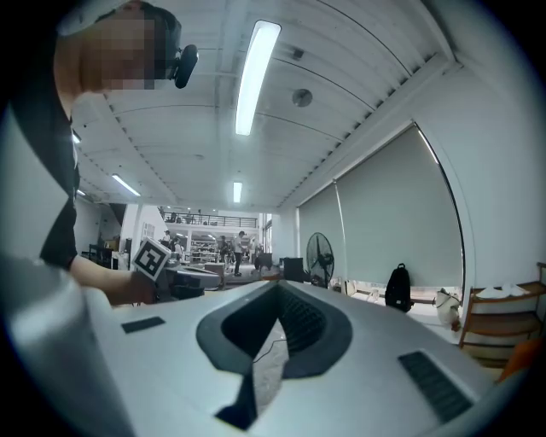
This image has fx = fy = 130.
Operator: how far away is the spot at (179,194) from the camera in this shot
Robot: Approx. 358.3cm
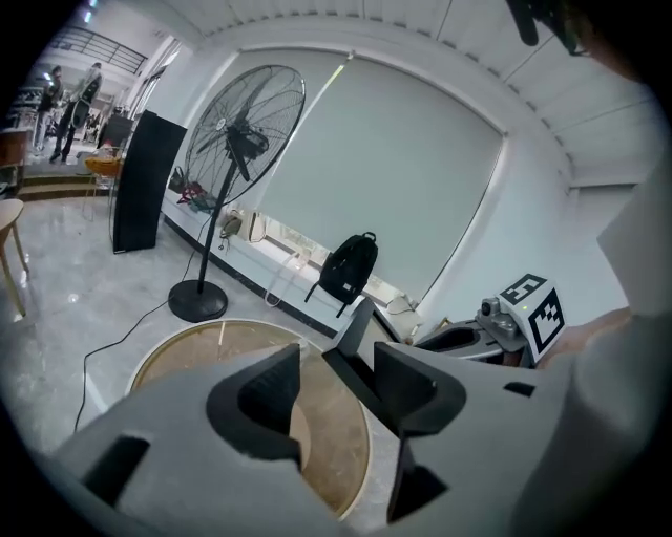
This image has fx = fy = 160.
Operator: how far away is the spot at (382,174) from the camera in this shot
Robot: Approx. 114.0cm
